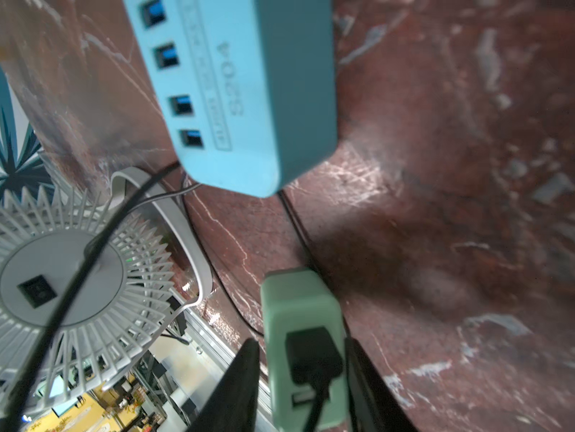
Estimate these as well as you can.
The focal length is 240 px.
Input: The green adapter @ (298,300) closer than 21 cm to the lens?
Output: Yes
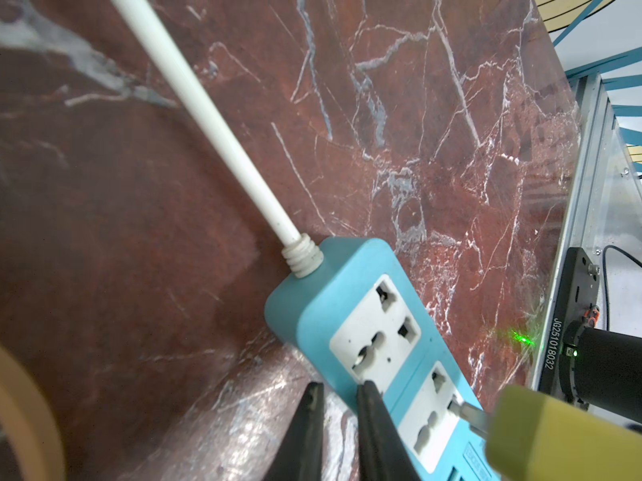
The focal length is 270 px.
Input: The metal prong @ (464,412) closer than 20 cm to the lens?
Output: Yes
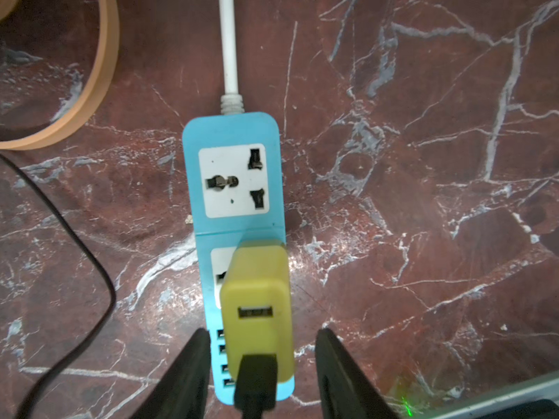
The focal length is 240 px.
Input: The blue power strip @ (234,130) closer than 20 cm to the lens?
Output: Yes
